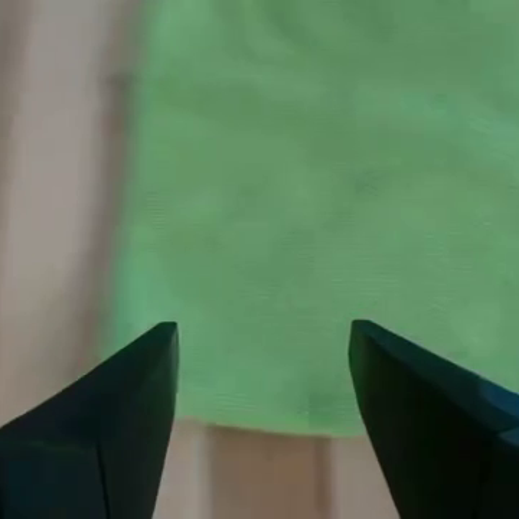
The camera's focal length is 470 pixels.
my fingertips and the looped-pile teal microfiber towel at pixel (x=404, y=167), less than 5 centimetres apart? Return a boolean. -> False
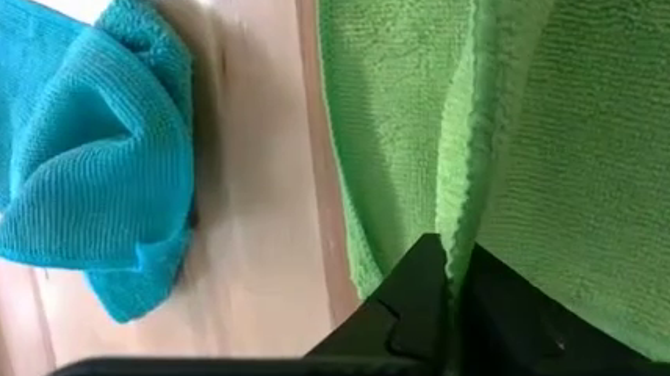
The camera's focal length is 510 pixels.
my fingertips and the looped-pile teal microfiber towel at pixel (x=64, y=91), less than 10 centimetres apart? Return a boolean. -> False
